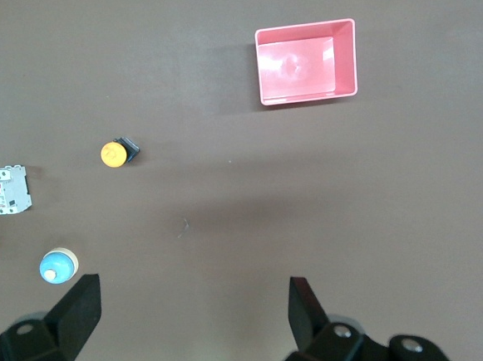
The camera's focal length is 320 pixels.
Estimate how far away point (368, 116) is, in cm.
55.1
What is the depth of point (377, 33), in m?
0.526
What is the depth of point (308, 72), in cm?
53.7
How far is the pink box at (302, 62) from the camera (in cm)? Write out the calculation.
Real size ≈ 14.9 cm
Opposite edges: (258, 68), (355, 57)
Apparent size = sqrt((355 - 258)^2 + (68 - 57)^2) = 98 px
Depth = focal length * real size / apparent size = 320 * 14.9 / 98 = 48.7 cm
